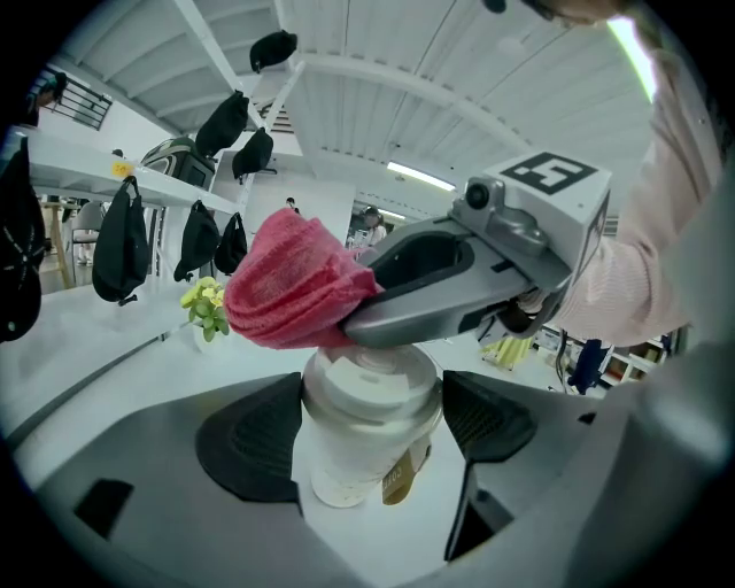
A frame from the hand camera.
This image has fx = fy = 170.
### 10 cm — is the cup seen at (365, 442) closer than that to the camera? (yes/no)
Yes

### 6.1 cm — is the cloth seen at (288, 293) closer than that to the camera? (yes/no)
No

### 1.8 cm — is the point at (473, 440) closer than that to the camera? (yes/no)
No

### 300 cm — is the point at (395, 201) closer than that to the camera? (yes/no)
No

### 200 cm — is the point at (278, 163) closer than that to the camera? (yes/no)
No

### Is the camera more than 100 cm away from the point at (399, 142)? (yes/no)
Yes

